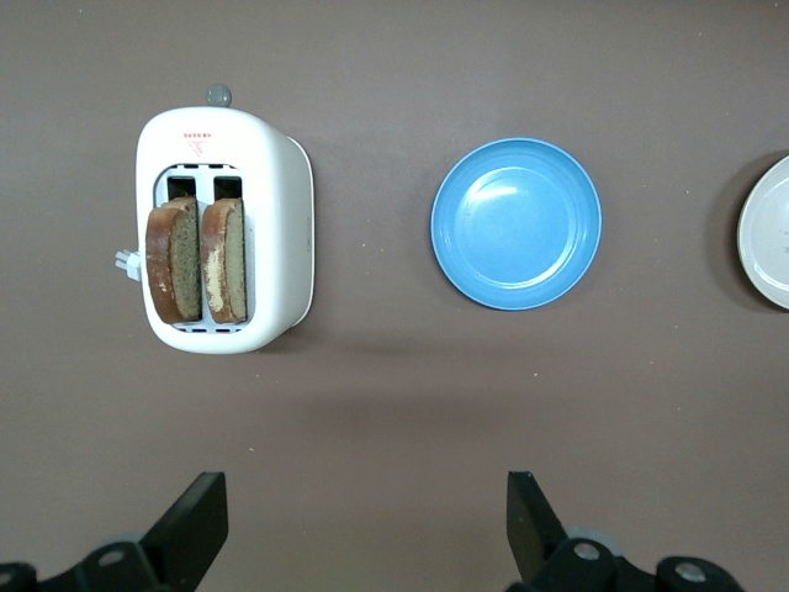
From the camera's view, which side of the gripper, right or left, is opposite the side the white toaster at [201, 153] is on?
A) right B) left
A) right
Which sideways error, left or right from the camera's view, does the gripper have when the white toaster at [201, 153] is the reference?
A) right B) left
A) right
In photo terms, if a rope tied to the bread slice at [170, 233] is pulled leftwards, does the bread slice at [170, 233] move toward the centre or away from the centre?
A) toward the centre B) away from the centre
B) away from the centre
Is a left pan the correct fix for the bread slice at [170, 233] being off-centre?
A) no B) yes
B) yes
